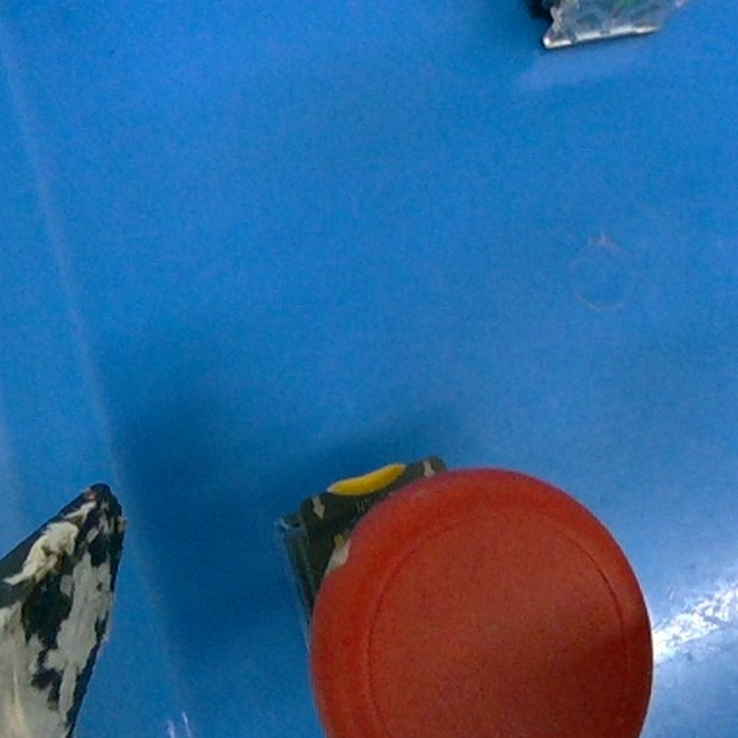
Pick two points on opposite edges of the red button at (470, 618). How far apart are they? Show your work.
True size ≈ 3.8 cm
Opposite edges: (310, 618), (648, 618)
Apparent size = 648 - 310 = 338 px
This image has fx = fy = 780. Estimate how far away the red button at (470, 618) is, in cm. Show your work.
Depth = focal length * true size / apparent size = 780 * 3.8 / 338 = 8.8 cm
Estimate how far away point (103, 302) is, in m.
0.158
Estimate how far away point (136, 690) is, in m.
0.134
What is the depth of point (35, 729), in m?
0.080
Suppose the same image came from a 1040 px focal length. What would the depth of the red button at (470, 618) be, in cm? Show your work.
Depth = focal length * true size / apparent size = 1040 * 3.8 / 338 = 11.7 cm
